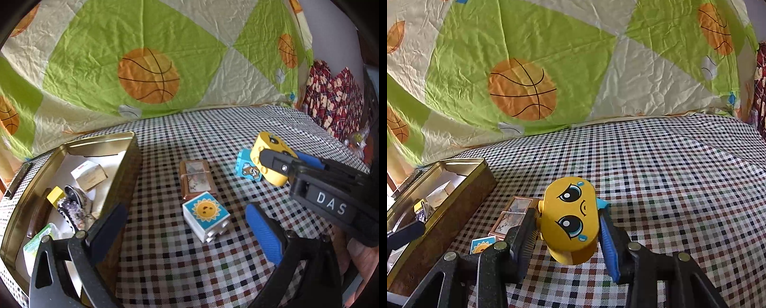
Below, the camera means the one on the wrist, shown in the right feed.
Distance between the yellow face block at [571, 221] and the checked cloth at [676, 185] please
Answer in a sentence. A straight line from the yellow face block at [571, 221] to the checked cloth at [676, 185] would be 0.173 m long.
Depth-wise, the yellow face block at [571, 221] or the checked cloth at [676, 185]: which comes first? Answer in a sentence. The nearer to the camera, of the yellow face block at [571, 221] and the checked cloth at [676, 185], is the yellow face block.
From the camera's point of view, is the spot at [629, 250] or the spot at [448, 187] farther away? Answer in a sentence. Out of the spot at [448, 187] and the spot at [629, 250], the one further from the camera is the spot at [448, 187].
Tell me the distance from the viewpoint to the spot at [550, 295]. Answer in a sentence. The spot at [550, 295] has a depth from the camera of 0.114 m.
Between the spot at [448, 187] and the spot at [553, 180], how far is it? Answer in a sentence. In the real scene, the spot at [553, 180] and the spot at [448, 187] are separated by 0.176 m, point to point.
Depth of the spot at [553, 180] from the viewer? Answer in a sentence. The camera sees the spot at [553, 180] at a depth of 0.266 m.
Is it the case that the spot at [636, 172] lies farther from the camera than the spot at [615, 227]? Yes.
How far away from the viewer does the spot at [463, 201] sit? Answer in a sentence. The estimated depth of the spot at [463, 201] from the camera is 0.207 m.
